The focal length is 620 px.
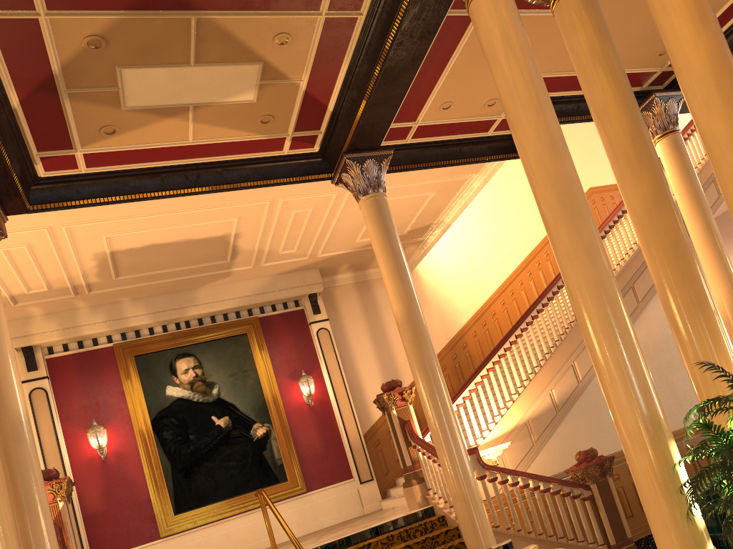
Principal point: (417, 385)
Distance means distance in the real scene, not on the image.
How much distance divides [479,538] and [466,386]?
2.55 m

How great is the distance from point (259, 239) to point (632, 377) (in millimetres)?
7302

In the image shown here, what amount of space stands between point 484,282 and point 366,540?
7915 mm

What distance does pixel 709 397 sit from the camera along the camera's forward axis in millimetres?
4647

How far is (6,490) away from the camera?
118 inches

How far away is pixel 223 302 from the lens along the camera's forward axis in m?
11.3

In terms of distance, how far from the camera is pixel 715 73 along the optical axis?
13.4 feet

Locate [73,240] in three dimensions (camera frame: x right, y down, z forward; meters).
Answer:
(-4.57, -1.92, 8.26)

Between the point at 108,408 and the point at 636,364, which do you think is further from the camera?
the point at 108,408

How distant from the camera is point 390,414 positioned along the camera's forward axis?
27.8 ft

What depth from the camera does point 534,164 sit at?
4565mm

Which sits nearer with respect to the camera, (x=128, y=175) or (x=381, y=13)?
(x=381, y=13)

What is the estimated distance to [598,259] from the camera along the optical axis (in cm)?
441

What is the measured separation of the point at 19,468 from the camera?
5.66m

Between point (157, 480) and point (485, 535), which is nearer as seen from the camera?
point (485, 535)

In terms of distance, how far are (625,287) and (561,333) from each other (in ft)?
5.37

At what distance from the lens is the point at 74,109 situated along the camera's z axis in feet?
19.0

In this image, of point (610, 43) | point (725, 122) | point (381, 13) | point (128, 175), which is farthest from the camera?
point (128, 175)

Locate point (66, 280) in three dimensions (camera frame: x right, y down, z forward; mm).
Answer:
(-5230, -1563, 9279)

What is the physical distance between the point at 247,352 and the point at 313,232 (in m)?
2.66

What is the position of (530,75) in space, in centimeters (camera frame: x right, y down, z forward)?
(82, -229, 460)

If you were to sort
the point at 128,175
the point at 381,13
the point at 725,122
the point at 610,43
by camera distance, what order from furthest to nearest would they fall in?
the point at 128,175 → the point at 381,13 → the point at 610,43 → the point at 725,122

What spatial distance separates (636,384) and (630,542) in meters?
4.16
